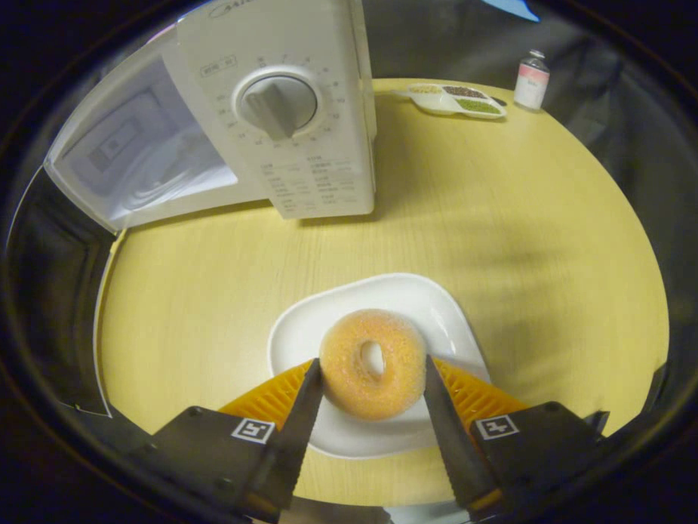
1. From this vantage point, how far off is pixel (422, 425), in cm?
It's about 12 cm away.
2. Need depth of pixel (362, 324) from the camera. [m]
About 0.14 m.
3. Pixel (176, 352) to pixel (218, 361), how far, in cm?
It comes to 6 cm.
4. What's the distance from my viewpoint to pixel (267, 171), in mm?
145 mm.
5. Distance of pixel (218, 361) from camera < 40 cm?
Yep
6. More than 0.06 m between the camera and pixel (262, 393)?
Yep
